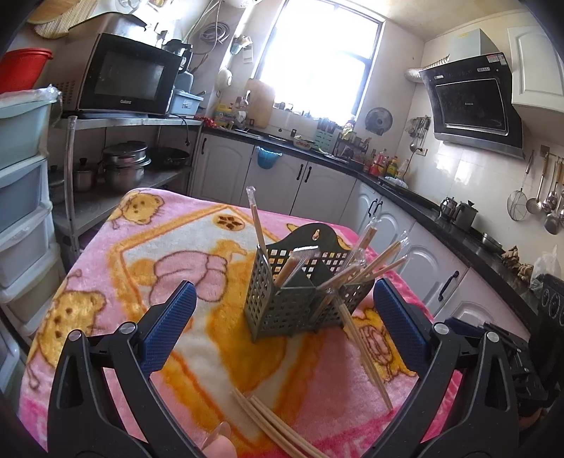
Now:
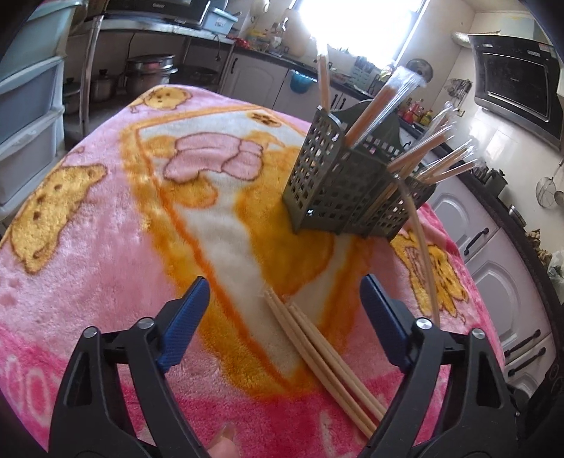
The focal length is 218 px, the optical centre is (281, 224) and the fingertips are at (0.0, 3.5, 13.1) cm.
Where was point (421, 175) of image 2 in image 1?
[359, 275]
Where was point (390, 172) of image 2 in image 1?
[322, 290]
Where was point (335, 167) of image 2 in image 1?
[271, 301]
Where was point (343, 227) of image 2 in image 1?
[294, 330]
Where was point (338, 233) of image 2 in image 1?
[291, 335]
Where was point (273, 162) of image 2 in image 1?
[236, 276]
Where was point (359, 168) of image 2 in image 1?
[292, 296]
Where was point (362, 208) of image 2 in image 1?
[306, 315]
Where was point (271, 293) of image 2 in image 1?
[236, 391]
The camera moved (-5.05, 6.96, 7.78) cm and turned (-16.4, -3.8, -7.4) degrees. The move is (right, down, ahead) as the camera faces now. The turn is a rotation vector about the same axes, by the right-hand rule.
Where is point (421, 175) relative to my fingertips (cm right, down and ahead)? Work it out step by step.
In image 1: (359, 275)
Lens distortion: too large to triangulate
Estimated depth ≈ 24.4 cm
Right of the camera ≈ 18.8 cm
Down from the camera ≈ -6.7 cm
From the fingertips = (right, down, depth) − fingertips = (18.8, -6.7, 24.4) − (0.0, 3.5, 13.1) = (18.8, -10.2, 11.3) cm
Between the fingers? no
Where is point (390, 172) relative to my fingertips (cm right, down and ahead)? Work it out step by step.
In image 1: (322, 290)
Lens distortion: too large to triangulate
Estimated depth ≈ 20.7 cm
Right of the camera ≈ 11.6 cm
Down from the camera ≈ -5.6 cm
From the fingertips = (right, down, depth) − fingertips = (11.6, -5.6, 20.7) − (0.0, 3.5, 13.1) = (11.6, -9.1, 7.6) cm
Between the fingers? no
